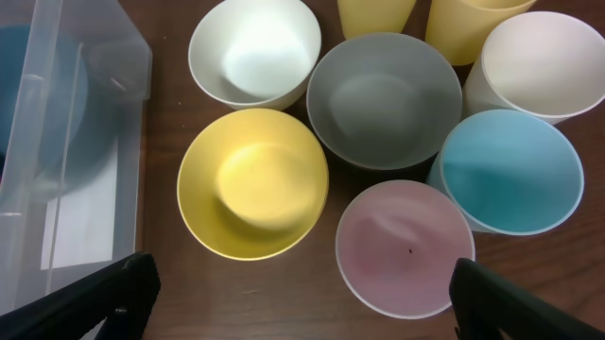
Operator: With the camera's rightward direction counted as positive, is the sideways correction the gripper needs to line up with the white cup located at (255,45) negative or positive?
A) negative B) positive
Robot: A
Operator: Taking x as the pixel column, increasing rightward, which object would argmax over x return: the light blue cup located at (507,173) or the pink cup located at (404,236)?
A) the pink cup B) the light blue cup
Robot: B
Operator: From the camera's angle, does the pink cup located at (404,236) head right if it's pushed at the white cup located at (255,45)?
A) no B) yes
Robot: A
Operator: If the light blue cup located at (507,173) were reflected across the gripper in the camera view, which side of the gripper would it end up on, right or left?
A) left B) right
Robot: A
